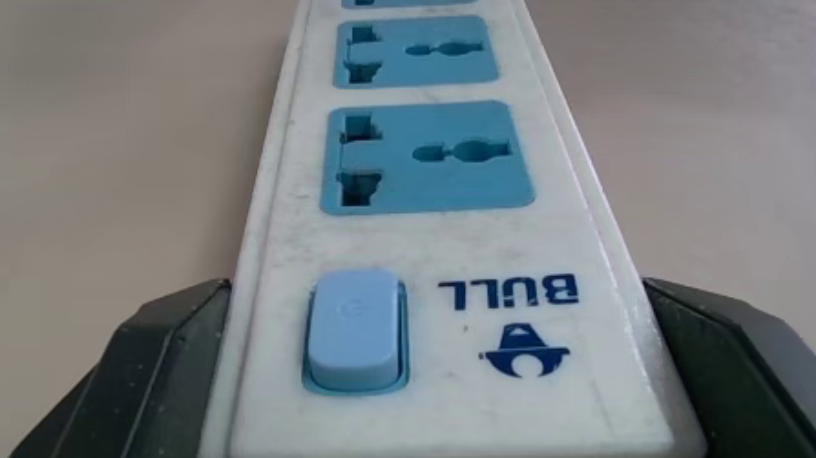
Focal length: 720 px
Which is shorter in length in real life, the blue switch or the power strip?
the blue switch

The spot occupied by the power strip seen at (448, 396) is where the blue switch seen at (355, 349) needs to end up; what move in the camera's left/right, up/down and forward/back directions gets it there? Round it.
1 cm to the right, then 1 cm down, then 0 cm back

